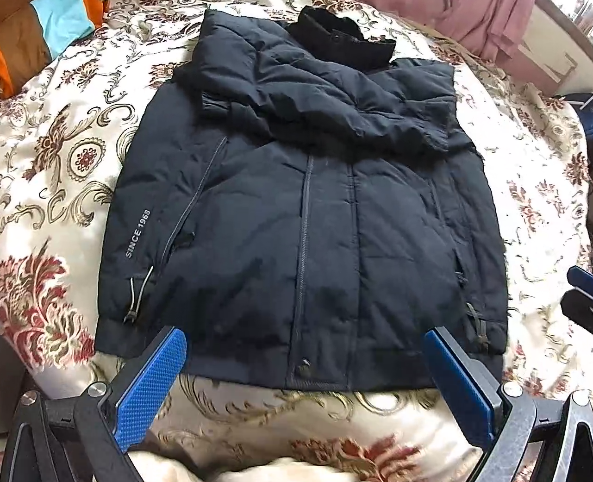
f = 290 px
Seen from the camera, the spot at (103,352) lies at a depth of 229 millimeters.
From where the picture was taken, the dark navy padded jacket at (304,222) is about 295 millimeters away.
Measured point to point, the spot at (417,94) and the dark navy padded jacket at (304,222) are 353 millimeters apart.
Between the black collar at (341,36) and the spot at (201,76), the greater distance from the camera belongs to the black collar at (341,36).
